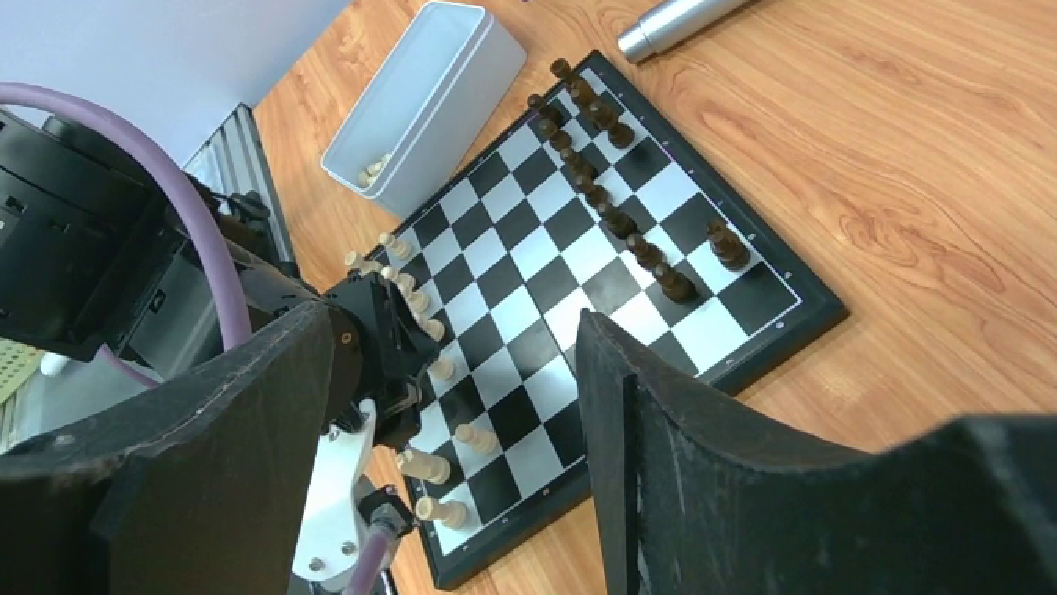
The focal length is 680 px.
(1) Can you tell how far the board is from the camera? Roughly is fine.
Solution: 48 centimetres.
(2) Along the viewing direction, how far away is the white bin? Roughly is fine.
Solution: 56 centimetres.
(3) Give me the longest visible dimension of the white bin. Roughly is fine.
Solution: 18 centimetres.
